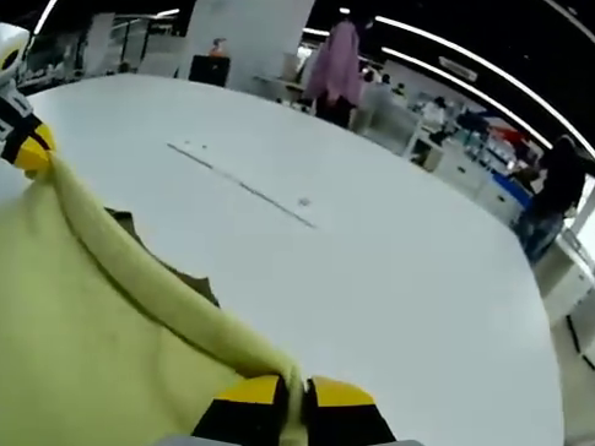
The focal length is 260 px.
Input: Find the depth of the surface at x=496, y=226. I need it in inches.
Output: ~21.4 inches
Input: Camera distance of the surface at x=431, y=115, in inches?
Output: ~174.4 inches
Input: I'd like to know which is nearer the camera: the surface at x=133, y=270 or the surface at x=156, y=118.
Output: the surface at x=133, y=270
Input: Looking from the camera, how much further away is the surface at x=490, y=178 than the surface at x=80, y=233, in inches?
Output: ~56.8 inches
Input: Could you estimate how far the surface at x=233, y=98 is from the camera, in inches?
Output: ~30.7 inches
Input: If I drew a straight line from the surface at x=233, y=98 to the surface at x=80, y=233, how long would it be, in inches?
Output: ~29.5 inches
